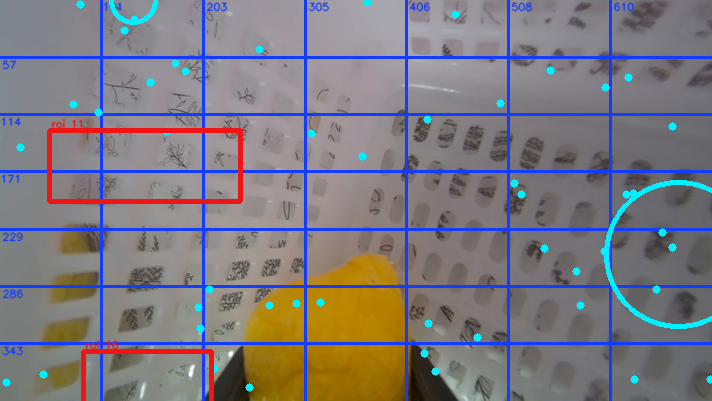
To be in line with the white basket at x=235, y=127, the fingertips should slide 0.026 m to the left.
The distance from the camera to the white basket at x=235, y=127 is 0.081 m.
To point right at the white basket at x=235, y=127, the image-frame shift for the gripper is up.
